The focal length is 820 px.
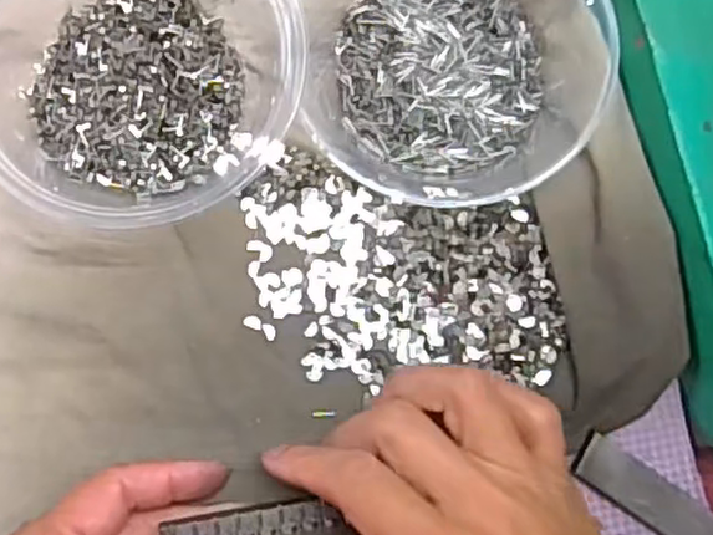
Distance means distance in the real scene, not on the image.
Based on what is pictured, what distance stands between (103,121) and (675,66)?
225 millimetres

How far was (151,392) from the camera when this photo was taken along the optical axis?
1.099ft

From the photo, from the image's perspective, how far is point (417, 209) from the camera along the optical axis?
0.345m

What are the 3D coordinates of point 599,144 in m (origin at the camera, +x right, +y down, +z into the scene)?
(0.092, -0.049, 0.334)

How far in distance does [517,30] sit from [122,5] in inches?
6.68

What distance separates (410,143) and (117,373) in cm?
15.2

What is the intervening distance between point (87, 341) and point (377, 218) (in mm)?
129

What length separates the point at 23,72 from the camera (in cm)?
33.4

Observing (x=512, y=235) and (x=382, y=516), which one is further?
(x=512, y=235)

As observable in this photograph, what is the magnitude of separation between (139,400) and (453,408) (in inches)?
4.89

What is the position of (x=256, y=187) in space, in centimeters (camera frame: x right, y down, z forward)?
(-4.3, -3.4, 34.5)

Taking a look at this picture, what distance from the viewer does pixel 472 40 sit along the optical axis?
348mm

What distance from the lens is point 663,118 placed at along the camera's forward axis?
327mm

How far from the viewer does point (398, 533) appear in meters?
0.276

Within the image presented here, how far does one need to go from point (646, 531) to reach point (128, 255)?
22.4cm

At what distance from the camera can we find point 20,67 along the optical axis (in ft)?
1.096

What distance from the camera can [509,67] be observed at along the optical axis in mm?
347

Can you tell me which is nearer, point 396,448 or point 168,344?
point 396,448

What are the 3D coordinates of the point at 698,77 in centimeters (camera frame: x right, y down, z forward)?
(12.6, -7.3, 32.4)

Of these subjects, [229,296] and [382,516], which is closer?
[382,516]

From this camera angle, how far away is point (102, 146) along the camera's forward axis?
33.2cm
